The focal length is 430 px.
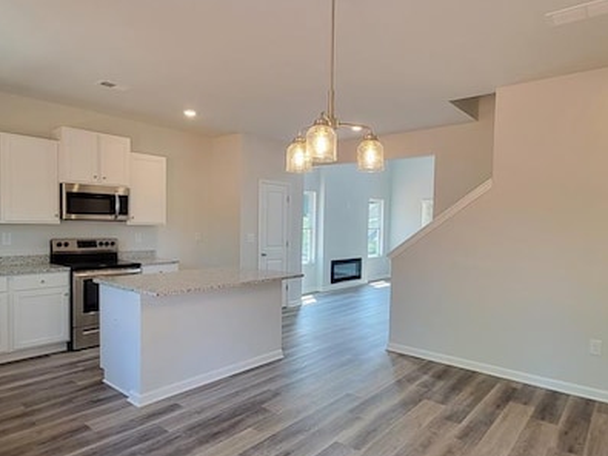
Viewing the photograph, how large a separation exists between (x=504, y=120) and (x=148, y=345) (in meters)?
3.46

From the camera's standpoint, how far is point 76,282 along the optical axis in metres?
4.25

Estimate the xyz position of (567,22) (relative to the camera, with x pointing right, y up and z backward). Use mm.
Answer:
(1551, 1207, -2567)

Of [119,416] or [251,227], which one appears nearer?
[119,416]

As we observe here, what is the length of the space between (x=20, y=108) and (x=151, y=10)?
8.83ft

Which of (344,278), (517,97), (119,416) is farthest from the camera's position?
(344,278)

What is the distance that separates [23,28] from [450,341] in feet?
13.6

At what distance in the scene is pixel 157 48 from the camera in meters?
3.08

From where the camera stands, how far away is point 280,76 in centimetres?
361

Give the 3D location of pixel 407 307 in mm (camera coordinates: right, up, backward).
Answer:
(1058, -814, -4401)

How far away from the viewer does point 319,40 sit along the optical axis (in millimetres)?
2891

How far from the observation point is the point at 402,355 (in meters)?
4.36

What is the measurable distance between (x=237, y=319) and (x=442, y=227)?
211 cm

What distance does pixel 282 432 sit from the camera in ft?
9.08

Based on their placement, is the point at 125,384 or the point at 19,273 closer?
the point at 125,384

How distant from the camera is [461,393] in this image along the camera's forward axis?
3413 mm

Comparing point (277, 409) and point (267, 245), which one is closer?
point (277, 409)

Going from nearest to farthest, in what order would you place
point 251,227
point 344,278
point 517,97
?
point 517,97 < point 251,227 < point 344,278

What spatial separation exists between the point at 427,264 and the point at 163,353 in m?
2.55

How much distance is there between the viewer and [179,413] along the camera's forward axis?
300 cm

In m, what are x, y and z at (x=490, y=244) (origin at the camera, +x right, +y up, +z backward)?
(1.67, -0.15, -3.85)

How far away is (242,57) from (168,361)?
2.35 m

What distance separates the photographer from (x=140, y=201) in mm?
5126
